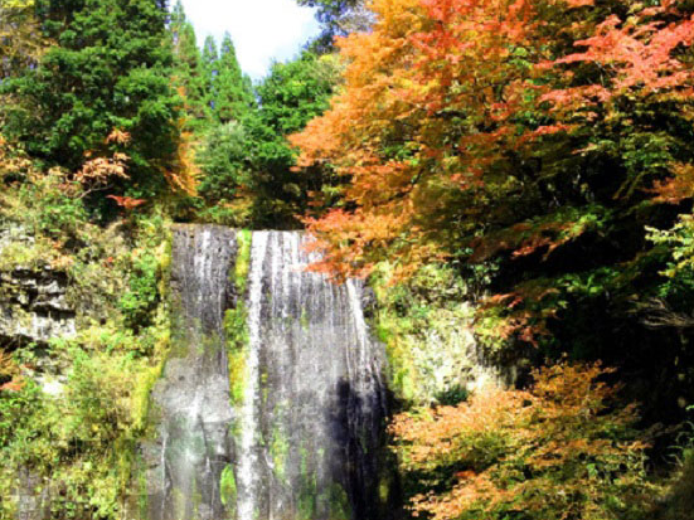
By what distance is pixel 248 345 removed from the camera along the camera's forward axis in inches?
602

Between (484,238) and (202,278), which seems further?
(202,278)

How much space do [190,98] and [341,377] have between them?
22.4 metres

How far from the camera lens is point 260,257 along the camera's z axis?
17197mm

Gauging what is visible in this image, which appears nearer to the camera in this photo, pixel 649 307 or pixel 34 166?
pixel 649 307

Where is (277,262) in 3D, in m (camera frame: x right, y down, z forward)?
(-1.69, 0.07, 17.05)

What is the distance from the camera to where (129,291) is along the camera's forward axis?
630 inches

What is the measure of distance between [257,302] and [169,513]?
17.4ft

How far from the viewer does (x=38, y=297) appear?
48.6 feet

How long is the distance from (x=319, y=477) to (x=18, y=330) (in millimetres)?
6833

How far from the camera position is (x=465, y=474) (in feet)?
23.5

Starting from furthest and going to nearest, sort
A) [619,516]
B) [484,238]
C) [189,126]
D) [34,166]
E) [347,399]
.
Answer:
[189,126] → [34,166] → [347,399] → [484,238] → [619,516]

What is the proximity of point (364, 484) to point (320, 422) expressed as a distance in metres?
1.60

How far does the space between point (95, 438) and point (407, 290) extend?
22.8 ft

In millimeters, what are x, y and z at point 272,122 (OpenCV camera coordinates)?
(-2397, -4523, 22746)

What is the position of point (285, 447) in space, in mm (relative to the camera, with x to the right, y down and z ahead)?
(-1194, 3706, 13437)

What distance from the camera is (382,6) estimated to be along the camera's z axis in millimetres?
10557

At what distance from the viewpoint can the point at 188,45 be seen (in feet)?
129

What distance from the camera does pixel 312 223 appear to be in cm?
1062

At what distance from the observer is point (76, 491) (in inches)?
497

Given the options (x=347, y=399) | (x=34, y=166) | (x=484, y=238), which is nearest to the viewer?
(x=484, y=238)

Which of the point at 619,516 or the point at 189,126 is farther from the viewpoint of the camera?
the point at 189,126

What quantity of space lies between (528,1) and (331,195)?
13.8 m
